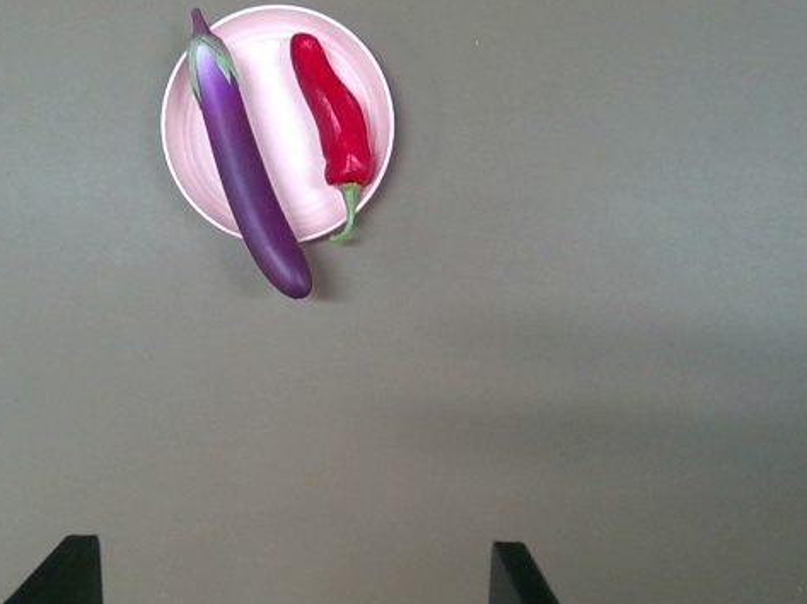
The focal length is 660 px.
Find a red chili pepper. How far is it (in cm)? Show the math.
Location: (333, 121)
Endpoints: (316, 38), (357, 210)
Size in pixels = sqrt((357 - 316)**2 + (210 - 38)**2) = 177 px
Actual size ~ 14.5 cm
Depth = focal length * actual size / size in pixels = 660 * 14.5 / 177 = 54.1 cm
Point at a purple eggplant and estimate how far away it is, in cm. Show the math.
Location: (244, 169)
Endpoints: (192, 31), (290, 295)
Size in pixels = sqrt((290 - 192)**2 + (295 - 31)**2) = 282 px
Actual size ~ 22.7 cm
Depth = focal length * actual size / size in pixels = 660 * 22.7 / 282 = 53.1 cm
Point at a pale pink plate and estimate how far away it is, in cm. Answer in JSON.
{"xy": [364, 63], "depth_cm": 55.5}
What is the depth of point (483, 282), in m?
0.596
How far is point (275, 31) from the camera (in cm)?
56.2
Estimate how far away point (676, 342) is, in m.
0.597
